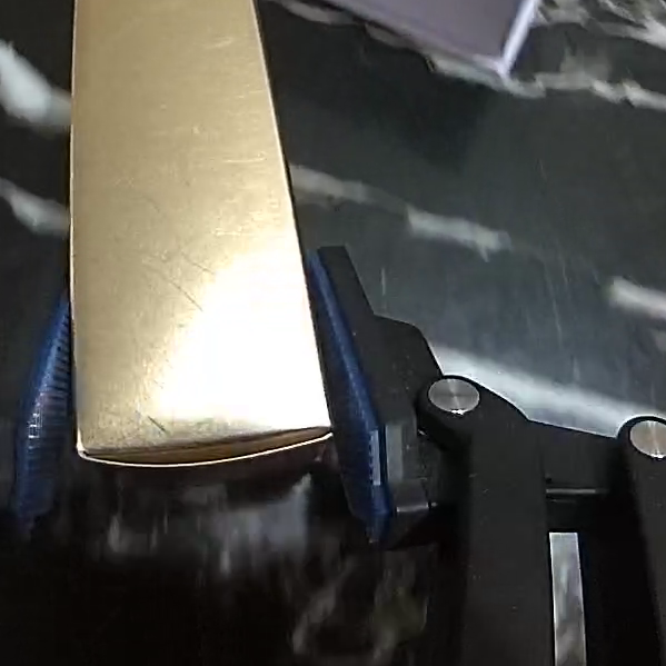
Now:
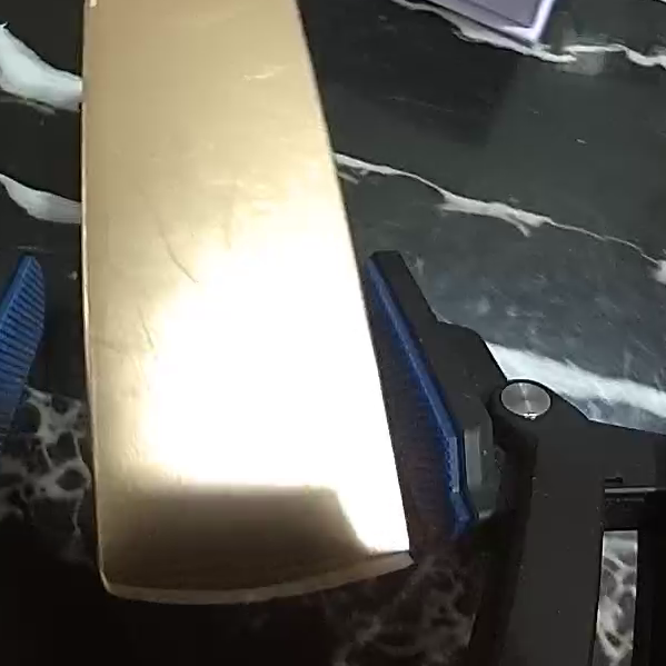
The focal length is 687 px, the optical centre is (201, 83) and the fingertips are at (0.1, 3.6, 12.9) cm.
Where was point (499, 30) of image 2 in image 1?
[471, 63]
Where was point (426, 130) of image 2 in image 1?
[397, 153]
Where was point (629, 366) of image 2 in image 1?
[580, 376]
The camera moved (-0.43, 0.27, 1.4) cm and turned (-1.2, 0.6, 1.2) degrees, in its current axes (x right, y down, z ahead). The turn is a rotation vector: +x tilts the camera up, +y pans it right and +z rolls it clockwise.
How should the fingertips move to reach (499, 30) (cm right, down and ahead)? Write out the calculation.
Same point in image 1: (471, 63)
Lens distortion: too large to triangulate
Depth ≈ 16.2 cm
Right of the camera ≈ 7.6 cm
Down from the camera ≈ -1.3 cm
Offset = (right, down, depth) − fingertips = (7.6, -1.3, 16.2) − (0.1, 3.6, 12.9) = (7.5, -4.9, 3.3) cm
Would the fingertips close on that exact spot? no
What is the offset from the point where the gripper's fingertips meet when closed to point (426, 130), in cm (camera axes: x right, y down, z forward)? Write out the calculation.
Same point in image 1: (397, 153)
Lens distortion: small
Without the rotation = (397, 153) rotated by (1.2, -0.6, -1.2) degrees = (390, 134)
Parallax in x = 390 − 426 = -36 px
Pixels from centre = 390 − 201 = 189 px
Depth = (focal length × move right − pixels from centre × move ahead) ÷ parallax = (687 × (-0.43) − 189 × 1.4) ÷ (-36) = (-295.41 − 264.6) ÷ (-36) = -560.01 ÷ (-36) = 15.6 cm
Right of the camera ≈ 5.3 cm
Down from the camera ≈ 1.1 cm
Offset = (right, down, depth) − fingertips = (5.3, 1.1, 15.6) − (0.1, 3.6, 12.9) = (5.2, -2.5, 2.7) cm
Would the fingertips close on that exact spot? no
